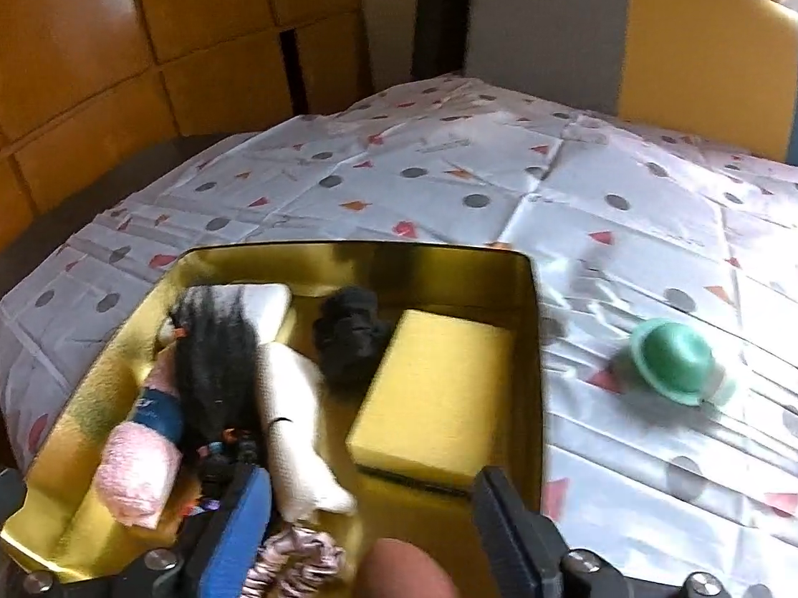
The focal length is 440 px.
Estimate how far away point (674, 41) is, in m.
0.53
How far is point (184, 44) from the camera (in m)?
0.78
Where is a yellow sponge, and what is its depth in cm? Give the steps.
Position in the image: (434, 405)
Edge pixels: (372, 384), (504, 415)
Size in pixels = sqrt((504 - 372)^2 + (415 - 384)^2) = 136 px
Physical size ≈ 7.2 cm
Distance from the camera = focal length * physical size / size in pixels = 440 * 7.2 / 136 = 23.3 cm
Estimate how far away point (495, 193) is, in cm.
43.3
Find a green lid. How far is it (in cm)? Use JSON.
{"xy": [672, 357], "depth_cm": 23.2}
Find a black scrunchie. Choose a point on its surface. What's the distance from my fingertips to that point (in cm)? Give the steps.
Where the fingertips would meet: pixel (372, 479), depth ≈ 12.9 cm
Black scrunchie: pixel (350, 340), depth ≈ 25.7 cm
Ahead = object depth - fingertip depth = 25.7 - 12.9 = 12.8 cm
Right of the fingertips ≈ -1.2 cm
Down from the fingertips ≈ -4.6 cm
Distance = sqrt(ahead^2 + right^2 + down^2) = sqrt(12.8^2 + (-1.2)^2 + (-4.6)^2) = 13.7 cm
